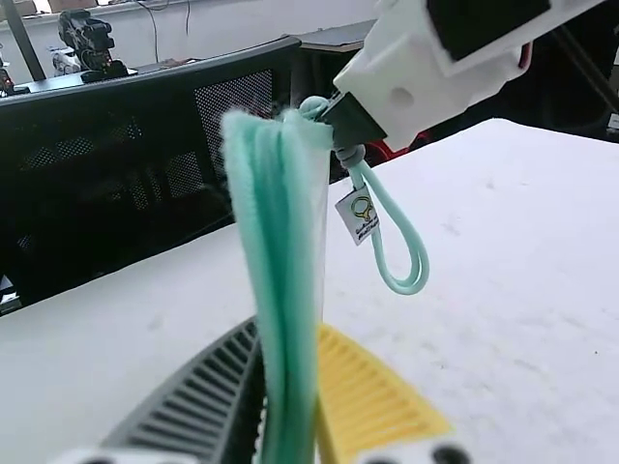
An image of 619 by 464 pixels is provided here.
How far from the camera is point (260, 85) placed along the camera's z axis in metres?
0.64

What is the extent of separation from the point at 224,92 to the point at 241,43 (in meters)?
1.63

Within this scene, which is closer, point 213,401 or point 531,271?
point 213,401

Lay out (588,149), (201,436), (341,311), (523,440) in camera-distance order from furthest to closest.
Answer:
(588,149), (341,311), (523,440), (201,436)

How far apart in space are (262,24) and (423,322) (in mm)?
2052

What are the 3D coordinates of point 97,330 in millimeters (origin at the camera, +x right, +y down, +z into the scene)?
(-201, 93, 415)

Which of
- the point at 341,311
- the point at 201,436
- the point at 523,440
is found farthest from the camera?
the point at 341,311

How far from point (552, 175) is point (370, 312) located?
31.6 centimetres

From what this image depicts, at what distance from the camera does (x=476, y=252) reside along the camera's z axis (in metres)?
0.42

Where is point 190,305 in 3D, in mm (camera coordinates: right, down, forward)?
(-117, 72, 425)

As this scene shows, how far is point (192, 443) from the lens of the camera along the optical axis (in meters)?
0.08

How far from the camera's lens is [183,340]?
0.39 meters

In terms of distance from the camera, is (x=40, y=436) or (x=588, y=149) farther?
(x=588, y=149)

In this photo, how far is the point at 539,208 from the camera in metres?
0.47

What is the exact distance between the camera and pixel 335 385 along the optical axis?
95mm

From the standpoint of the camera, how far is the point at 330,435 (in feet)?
0.27

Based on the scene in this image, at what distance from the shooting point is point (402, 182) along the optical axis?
57.3 centimetres

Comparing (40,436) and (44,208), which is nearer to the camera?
(40,436)

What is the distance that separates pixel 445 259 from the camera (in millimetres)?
424

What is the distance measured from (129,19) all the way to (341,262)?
5.988 ft

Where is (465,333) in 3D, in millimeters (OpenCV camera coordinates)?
(121, 80, 340)

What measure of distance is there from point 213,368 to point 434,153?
0.59 metres

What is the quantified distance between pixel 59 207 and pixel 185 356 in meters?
0.34
